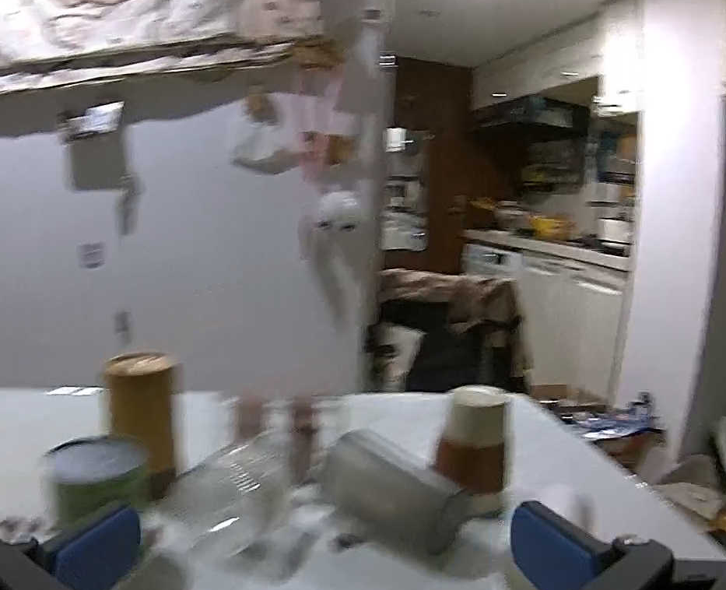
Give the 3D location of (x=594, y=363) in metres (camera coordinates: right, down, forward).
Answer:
(0.916, 0.249, 2.143)

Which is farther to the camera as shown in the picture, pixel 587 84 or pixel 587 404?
pixel 587 84

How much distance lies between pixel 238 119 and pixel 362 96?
0.291m

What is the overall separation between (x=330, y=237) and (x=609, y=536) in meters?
1.016

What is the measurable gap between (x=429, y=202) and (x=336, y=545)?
3267 millimetres

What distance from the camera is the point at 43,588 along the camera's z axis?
0.214 feet

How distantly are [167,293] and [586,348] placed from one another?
1.658 m

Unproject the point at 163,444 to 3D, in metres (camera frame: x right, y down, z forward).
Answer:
(-0.172, 0.127, 0.468)

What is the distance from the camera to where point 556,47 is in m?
2.537

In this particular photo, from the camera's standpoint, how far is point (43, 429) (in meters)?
0.576

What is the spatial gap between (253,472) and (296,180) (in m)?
0.999

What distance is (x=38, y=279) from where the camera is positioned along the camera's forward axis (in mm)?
1219

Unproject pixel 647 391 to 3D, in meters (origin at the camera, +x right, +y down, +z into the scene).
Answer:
(0.990, 0.308, 1.820)

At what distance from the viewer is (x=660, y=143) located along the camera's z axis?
1.783m

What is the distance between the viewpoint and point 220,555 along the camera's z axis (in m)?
0.393

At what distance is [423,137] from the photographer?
3497 mm

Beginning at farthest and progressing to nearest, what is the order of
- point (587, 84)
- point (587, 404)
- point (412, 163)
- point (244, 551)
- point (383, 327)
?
point (412, 163) > point (587, 84) > point (587, 404) > point (383, 327) > point (244, 551)

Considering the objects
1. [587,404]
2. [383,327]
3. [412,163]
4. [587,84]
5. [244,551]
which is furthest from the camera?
[412,163]

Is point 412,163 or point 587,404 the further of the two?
point 412,163

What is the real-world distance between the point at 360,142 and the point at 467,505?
1049 millimetres

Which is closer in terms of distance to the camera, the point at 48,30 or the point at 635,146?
the point at 48,30

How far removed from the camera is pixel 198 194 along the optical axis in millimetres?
1278

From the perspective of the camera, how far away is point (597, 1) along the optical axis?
2043 millimetres
